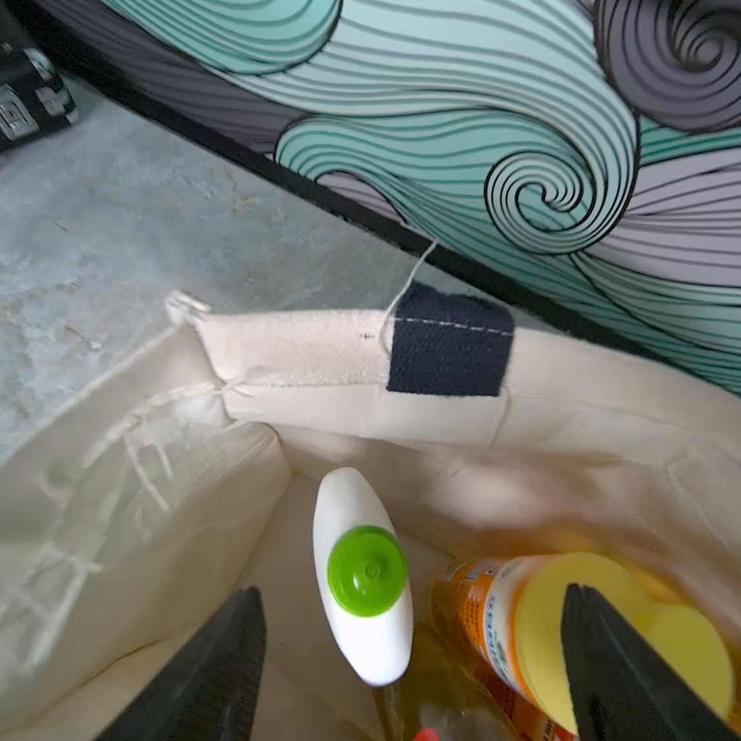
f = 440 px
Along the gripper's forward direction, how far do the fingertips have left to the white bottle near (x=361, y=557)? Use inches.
about 2.1 inches
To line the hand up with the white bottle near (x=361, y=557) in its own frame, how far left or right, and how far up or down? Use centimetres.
left by 1.7 centimetres, then down by 4.4 centimetres
